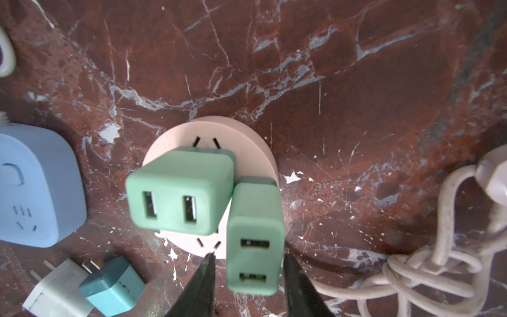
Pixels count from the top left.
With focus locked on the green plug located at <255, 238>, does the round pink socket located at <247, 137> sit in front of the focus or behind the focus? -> behind the focus
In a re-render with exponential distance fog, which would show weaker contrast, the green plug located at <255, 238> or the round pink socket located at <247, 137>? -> the round pink socket
